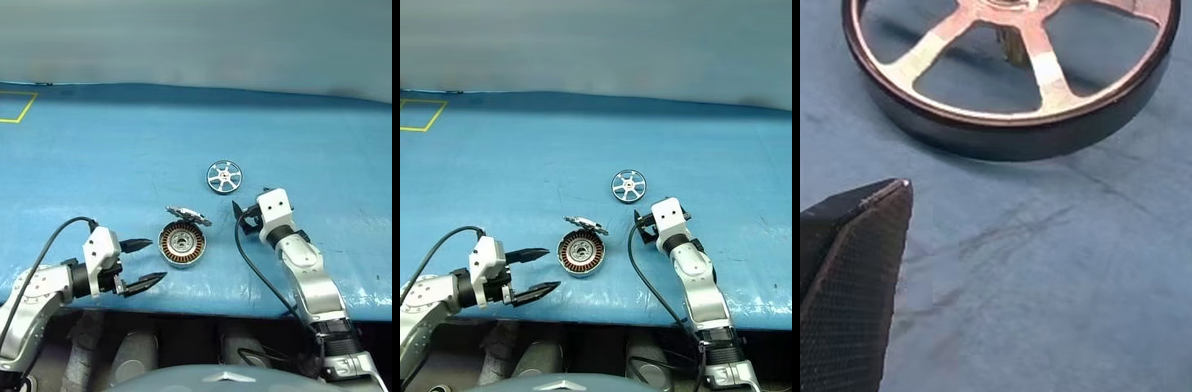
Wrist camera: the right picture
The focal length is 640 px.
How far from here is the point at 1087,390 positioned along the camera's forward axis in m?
0.12

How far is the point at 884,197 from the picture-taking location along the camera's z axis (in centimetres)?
9.6

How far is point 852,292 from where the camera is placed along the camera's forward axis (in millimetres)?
81

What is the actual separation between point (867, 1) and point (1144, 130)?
0.08 m

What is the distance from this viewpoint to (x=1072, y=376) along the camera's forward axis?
0.12 meters

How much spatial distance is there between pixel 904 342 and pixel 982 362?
0.050ft

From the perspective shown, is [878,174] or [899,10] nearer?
[878,174]

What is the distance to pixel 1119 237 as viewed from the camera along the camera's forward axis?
0.15 m

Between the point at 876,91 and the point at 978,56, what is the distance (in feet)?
0.13

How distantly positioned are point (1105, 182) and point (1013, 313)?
4.3cm

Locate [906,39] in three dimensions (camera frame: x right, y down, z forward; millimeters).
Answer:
(-25, -44, 180)

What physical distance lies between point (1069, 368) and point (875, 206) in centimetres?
5.7

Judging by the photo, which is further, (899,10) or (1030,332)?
(899,10)

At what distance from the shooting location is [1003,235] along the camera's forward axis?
0.469ft

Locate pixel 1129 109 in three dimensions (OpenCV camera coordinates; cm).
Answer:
(3.2, -2.1, 14.9)

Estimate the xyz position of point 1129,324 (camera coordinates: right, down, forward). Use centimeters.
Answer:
(2.8, 2.7, 13.3)

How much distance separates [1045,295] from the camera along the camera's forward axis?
13.5cm

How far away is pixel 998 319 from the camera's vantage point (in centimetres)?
13.0

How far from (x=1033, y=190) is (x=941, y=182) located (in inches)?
0.86

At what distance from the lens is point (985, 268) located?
5.42 inches
